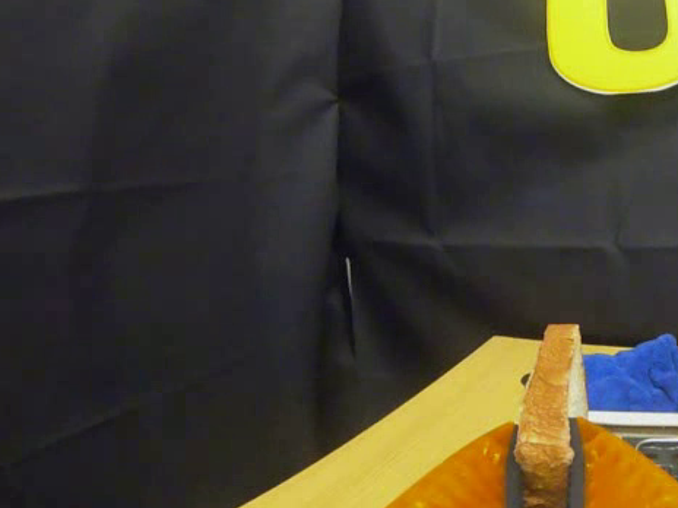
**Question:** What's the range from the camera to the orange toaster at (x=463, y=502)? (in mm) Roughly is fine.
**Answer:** About 95 mm

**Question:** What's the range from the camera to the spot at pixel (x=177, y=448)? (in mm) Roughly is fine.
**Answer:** About 752 mm

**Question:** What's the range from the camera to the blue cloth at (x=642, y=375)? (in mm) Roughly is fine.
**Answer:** About 406 mm

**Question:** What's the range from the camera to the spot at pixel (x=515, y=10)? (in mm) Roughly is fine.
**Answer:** About 659 mm

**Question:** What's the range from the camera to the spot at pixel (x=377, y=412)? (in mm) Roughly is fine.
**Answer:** About 1019 mm

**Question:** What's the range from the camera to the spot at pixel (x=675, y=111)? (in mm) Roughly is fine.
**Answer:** About 513 mm

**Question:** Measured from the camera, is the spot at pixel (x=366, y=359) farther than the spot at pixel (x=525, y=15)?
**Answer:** Yep

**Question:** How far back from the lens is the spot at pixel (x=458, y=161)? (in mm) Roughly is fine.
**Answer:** About 769 mm

